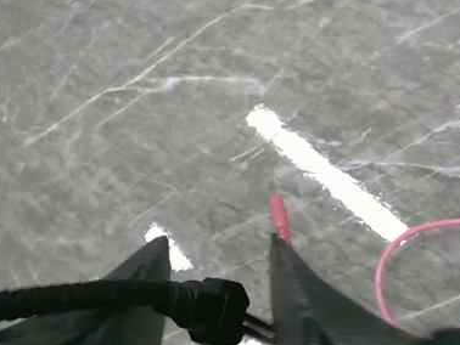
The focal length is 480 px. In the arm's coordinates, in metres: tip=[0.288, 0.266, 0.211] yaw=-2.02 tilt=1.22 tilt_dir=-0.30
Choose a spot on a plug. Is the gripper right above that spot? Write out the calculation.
Plug: pixel (207, 307)
Spot straight below the gripper: (338, 301)
Gap right in the image ≈ 0.004 m
Gap up in the image ≈ -0.019 m
Image right, in the arm's axes = (cos(yaw), sin(yaw)) = (cos(-2.02), sin(-2.02)) = (-0.434, -0.901)
Image up, in the arm's axes = (-sin(yaw), cos(yaw)) = (0.901, -0.434)
Move = gap right × image right + gap up × image up = 0.004 × (-0.434, -0.901) + (-0.019) × (0.901, -0.434) = (-0.019, 0.005) m
Target = tip + move = (0.288, 0.266) + (-0.019, 0.005) = (0.269, 0.271) m
Length of the move = √((-0.019)² + 0.005²) = 0.01965 m
Lined up (within 0.02 m)? 0.01965 < 0.02, so yes
